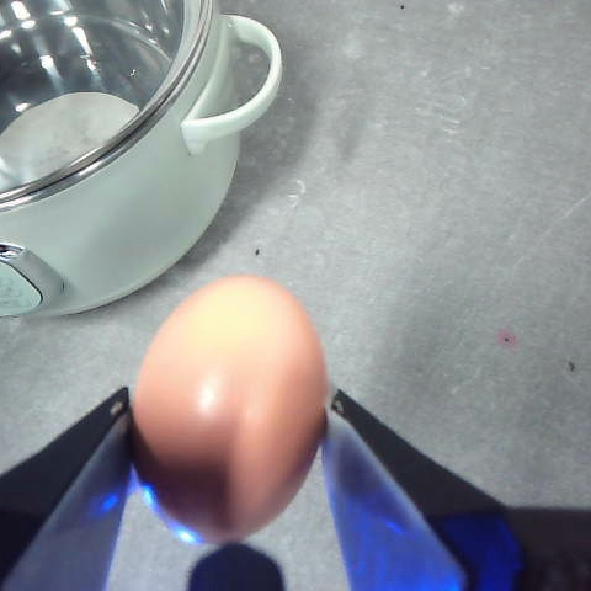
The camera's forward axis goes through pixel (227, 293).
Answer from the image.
Q: The camera defines the axes x forward, y left, z up. What's the position of the egg relative to it in cm?
A: (10.3, -0.1, -1.9)
